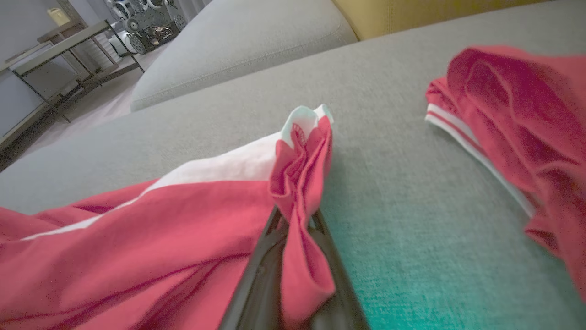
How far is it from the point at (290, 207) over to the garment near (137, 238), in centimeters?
The distance is about 8.5 cm.
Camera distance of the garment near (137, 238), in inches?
The camera is 4.5 in from the garment near (137, 238).
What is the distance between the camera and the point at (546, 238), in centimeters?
It's about 8.4 cm away.
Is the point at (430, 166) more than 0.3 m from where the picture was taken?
No.
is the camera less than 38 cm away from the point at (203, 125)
Yes.
